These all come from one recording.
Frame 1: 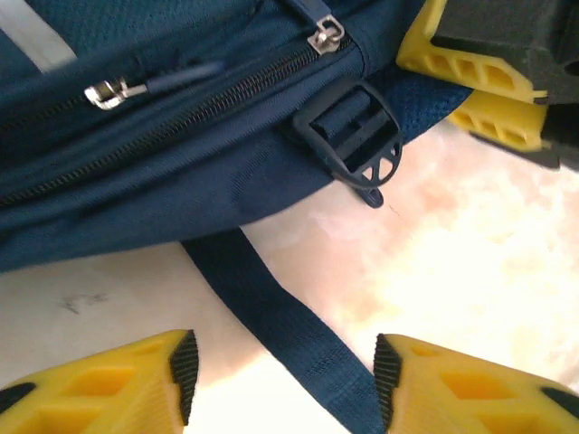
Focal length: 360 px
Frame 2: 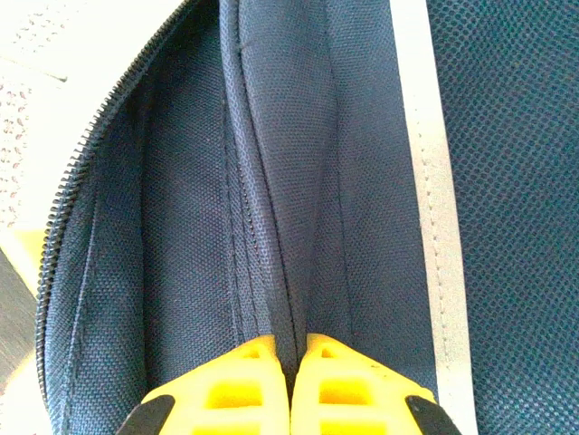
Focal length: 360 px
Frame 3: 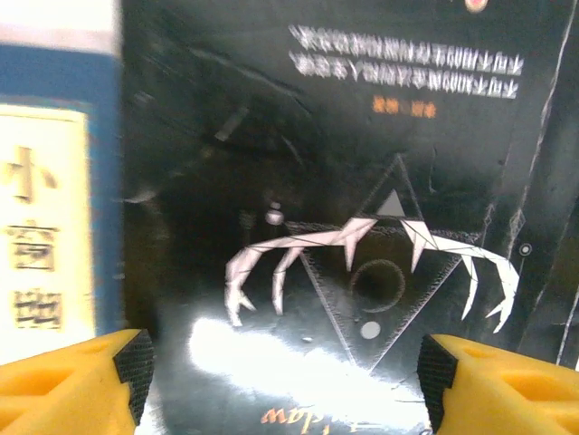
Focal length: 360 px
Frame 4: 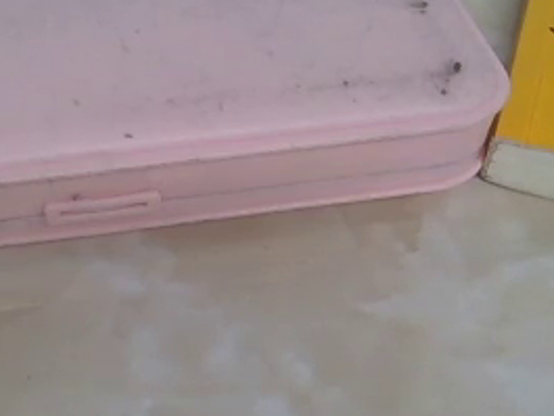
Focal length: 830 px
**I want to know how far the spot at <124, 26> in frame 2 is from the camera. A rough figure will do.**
Roughly 60 cm.

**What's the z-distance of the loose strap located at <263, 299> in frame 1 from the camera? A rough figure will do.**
About 15 cm from the camera.

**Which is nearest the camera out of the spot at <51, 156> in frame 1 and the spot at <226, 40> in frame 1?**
The closer one is the spot at <51, 156> in frame 1.

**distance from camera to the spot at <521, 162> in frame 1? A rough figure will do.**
21 cm, roughly.

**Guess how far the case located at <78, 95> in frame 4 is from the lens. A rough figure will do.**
About 20 cm from the camera.

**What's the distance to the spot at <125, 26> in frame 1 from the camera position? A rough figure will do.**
10 cm, roughly.

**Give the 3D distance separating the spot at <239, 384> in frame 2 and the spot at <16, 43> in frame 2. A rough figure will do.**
Roughly 87 cm in a straight line.

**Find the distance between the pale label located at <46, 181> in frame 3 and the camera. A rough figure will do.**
I'd say 9 cm.

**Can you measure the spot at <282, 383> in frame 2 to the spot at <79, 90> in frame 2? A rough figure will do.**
They're about 79 cm apart.

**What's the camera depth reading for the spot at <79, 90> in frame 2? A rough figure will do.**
It's roughly 68 cm from the lens.

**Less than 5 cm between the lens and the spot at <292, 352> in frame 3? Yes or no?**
No

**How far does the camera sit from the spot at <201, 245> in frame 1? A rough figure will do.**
That's 14 cm.

